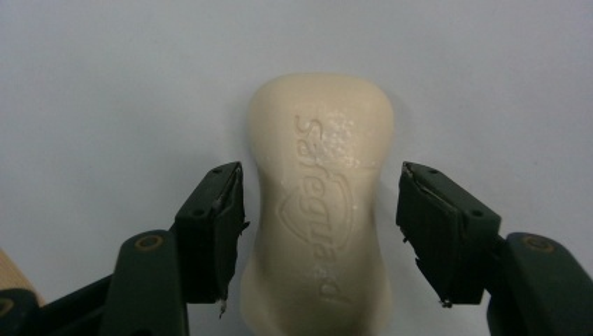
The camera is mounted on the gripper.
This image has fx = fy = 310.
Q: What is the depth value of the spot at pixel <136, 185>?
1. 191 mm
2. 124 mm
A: 2. 124 mm
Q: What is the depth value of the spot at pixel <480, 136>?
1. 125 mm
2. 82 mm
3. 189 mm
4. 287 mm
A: 1. 125 mm
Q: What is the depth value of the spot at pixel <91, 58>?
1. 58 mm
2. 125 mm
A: 2. 125 mm
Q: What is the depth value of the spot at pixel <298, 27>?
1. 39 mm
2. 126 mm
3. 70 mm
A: 2. 126 mm
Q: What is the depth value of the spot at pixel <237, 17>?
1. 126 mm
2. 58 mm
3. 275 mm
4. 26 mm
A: 1. 126 mm
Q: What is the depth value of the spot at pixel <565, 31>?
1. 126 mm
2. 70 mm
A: 1. 126 mm
